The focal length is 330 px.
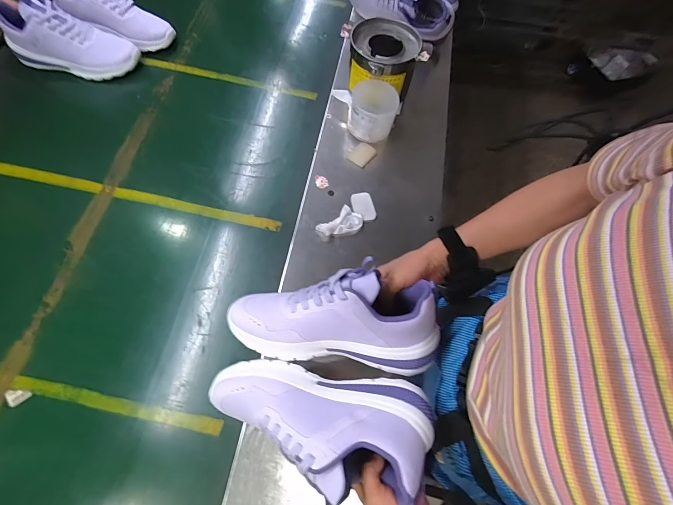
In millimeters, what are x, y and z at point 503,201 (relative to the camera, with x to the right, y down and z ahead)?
(198, -60, 390)

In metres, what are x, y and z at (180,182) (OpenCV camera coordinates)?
(-0.313, -0.141, 0.657)

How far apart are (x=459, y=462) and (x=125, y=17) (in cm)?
104.6

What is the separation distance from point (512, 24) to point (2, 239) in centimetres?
202.2

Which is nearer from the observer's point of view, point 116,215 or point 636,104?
point 116,215

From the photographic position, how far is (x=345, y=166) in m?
0.657

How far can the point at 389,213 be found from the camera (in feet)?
2.064

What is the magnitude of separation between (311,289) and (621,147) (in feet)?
1.116

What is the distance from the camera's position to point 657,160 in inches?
9.08

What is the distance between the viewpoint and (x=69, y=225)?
3.110 feet

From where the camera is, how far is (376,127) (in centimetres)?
64.2

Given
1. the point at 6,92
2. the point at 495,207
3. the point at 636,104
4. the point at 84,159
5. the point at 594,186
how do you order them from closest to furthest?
the point at 594,186 → the point at 495,207 → the point at 6,92 → the point at 84,159 → the point at 636,104

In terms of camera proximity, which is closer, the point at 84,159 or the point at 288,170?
the point at 288,170

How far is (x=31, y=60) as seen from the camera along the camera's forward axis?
0.714 metres

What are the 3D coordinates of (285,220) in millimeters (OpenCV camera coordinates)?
(-99, -64, 641)

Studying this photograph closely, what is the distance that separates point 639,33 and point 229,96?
1.820 m

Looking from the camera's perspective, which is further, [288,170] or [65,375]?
[288,170]

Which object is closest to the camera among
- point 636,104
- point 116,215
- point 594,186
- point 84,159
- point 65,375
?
point 594,186

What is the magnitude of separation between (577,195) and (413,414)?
0.295 metres

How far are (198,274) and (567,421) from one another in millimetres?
550

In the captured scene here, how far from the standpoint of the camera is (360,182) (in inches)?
25.39

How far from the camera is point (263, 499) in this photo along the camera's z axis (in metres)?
0.445

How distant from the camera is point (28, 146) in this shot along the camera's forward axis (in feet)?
2.817
